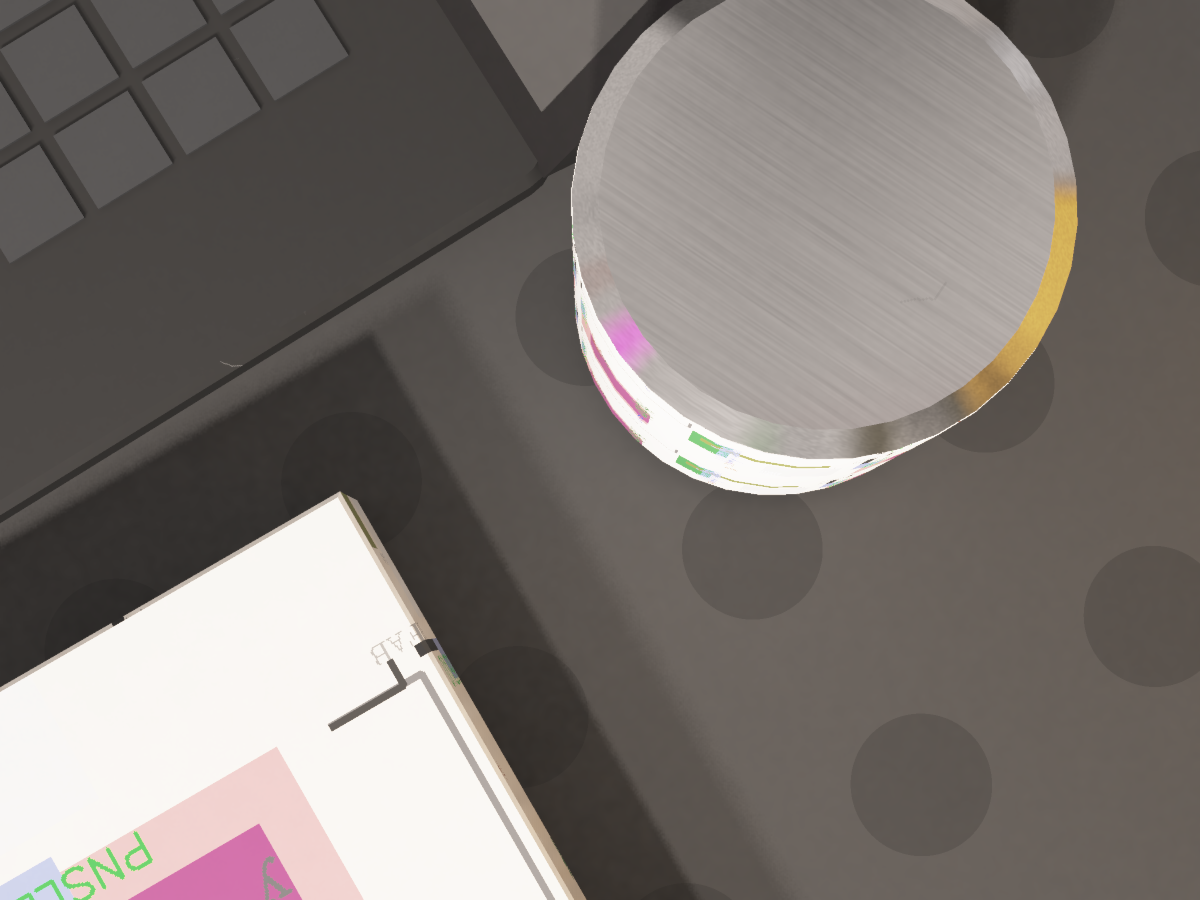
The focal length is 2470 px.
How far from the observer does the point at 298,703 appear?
42.7cm

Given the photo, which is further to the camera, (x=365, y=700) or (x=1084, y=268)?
(x=1084, y=268)

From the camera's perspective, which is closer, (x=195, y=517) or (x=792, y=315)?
(x=792, y=315)

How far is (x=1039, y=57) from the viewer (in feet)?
1.541

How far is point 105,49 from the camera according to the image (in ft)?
1.499

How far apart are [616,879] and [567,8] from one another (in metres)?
0.160

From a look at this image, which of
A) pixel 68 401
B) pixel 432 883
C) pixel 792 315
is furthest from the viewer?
pixel 68 401

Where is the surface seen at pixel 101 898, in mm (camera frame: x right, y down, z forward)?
(-86, 77, 425)

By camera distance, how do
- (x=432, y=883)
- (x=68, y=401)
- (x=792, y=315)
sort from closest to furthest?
(x=792, y=315) → (x=432, y=883) → (x=68, y=401)

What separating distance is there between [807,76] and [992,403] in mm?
125

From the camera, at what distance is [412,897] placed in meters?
0.425

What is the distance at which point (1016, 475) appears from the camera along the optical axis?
0.464 metres

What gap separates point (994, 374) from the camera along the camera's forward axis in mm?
357

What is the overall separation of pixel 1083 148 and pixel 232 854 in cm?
20.5

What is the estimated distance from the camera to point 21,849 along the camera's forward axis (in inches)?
16.73

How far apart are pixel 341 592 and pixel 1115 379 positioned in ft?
0.498

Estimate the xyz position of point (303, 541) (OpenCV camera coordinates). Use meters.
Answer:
(-0.052, 0.016, 0.429)

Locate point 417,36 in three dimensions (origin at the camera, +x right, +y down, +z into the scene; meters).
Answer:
(-0.034, -0.077, 0.457)

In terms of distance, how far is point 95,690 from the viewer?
0.427 meters

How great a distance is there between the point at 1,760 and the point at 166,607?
0.126ft

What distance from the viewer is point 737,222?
1.169ft

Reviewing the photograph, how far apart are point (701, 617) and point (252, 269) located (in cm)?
10.5
